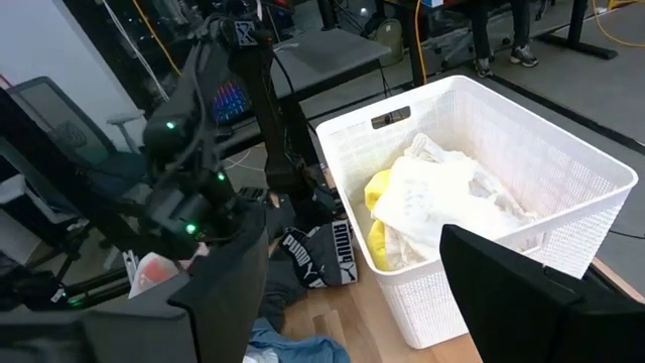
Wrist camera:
gripper lateral delta to the white cloth at <441, 192> ... Right: 14.6 centimeters
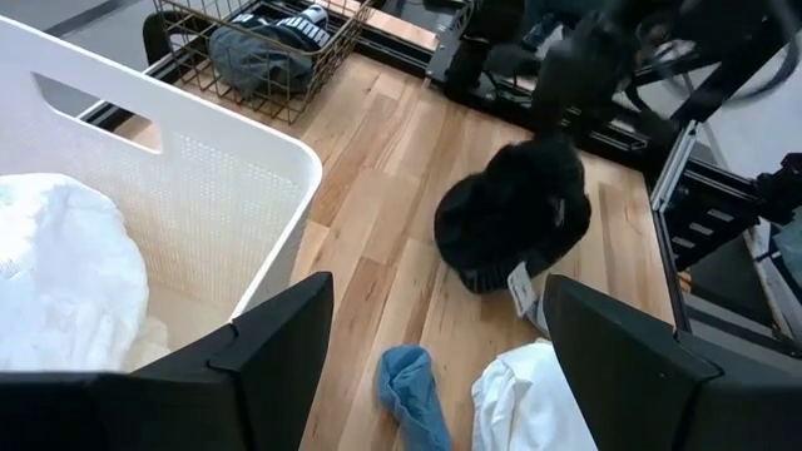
gripper lateral delta to the white cloth at <528, 415> ... Right: 9.8 centimeters
